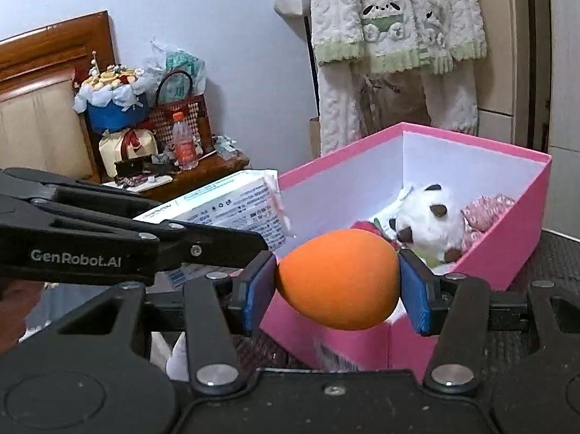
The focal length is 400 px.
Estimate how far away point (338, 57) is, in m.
0.96
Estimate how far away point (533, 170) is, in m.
0.39
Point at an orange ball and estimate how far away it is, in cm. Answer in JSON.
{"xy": [341, 279], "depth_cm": 12.2}
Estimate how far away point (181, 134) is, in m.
1.13
